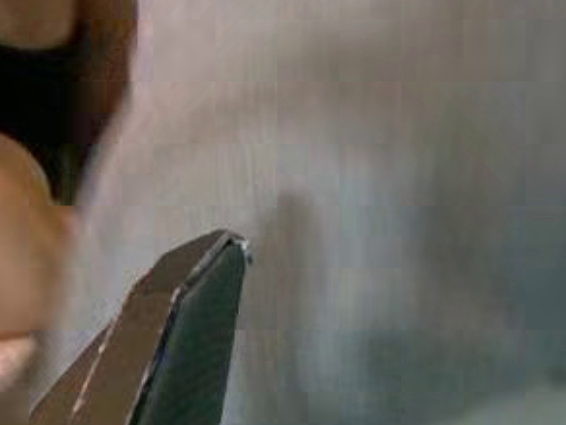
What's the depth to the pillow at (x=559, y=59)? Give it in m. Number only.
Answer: 0.125
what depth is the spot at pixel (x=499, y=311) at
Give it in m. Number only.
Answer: 0.133
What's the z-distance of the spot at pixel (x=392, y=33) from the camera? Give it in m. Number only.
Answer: 0.139
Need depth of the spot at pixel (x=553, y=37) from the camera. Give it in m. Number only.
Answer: 0.126
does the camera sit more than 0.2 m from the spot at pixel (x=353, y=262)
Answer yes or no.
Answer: no
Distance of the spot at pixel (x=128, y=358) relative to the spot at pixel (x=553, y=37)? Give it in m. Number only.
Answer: 0.085
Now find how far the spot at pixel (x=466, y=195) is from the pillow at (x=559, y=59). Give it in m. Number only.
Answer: 0.027
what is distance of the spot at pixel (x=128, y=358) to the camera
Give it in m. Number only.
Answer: 0.082
